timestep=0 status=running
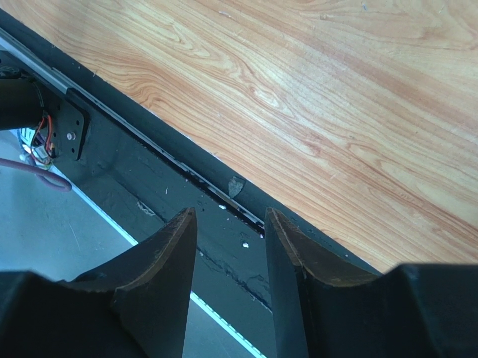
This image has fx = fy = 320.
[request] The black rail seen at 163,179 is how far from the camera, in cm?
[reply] 34.9 cm or so.
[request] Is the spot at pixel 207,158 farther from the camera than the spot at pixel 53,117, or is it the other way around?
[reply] The spot at pixel 53,117 is farther.
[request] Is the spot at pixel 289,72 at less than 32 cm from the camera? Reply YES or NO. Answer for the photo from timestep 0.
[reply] YES
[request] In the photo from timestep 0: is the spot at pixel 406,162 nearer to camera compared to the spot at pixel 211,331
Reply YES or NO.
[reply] YES
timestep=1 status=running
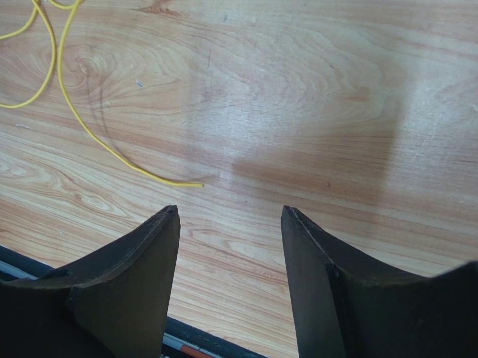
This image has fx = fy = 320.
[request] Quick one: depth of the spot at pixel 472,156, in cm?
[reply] That's 13.8 cm.
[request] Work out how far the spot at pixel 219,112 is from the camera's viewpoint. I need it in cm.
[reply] Approximately 17.2 cm.
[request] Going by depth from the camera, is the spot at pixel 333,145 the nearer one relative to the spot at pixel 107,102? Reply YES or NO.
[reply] YES
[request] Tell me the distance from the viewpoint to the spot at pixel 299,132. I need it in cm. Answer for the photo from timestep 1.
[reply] That's 16.0 cm.
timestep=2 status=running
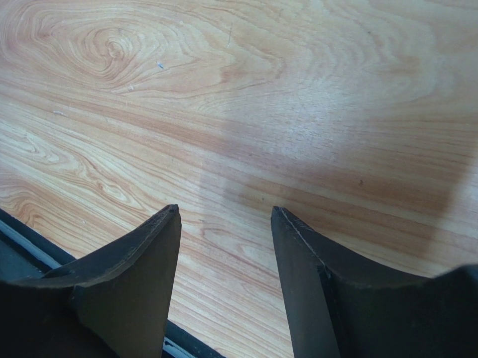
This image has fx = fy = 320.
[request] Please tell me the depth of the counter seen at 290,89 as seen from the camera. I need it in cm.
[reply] The camera is 13.9 cm from the counter seen at 290,89.
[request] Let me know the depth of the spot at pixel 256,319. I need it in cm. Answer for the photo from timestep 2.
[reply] About 17.3 cm.
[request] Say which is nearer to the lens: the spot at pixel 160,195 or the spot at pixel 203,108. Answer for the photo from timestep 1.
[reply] The spot at pixel 203,108 is nearer the lens.
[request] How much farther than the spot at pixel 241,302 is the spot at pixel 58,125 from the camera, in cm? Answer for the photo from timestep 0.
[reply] Roughly 7.9 cm farther from the camera.
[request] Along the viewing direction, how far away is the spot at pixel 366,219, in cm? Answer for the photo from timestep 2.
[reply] 13.2 cm.
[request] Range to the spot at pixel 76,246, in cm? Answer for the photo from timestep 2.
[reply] It's about 25.9 cm away.
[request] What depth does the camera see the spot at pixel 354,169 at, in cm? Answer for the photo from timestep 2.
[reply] I'd estimate 13.1 cm.
